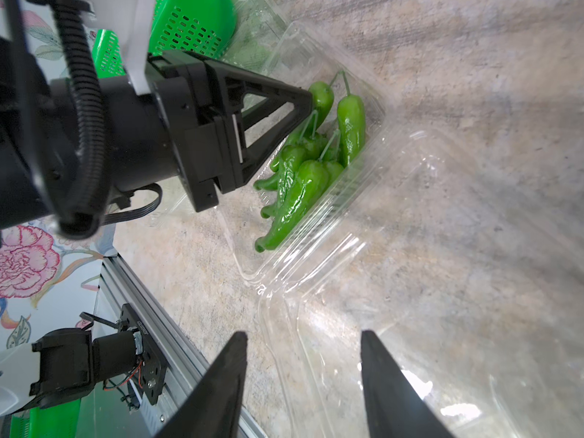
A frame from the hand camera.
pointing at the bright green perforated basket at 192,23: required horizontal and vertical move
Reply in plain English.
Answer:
Shift it 13.7 centimeters to the left and 14.3 centimeters up.
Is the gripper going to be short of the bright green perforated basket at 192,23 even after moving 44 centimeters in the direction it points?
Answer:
No.
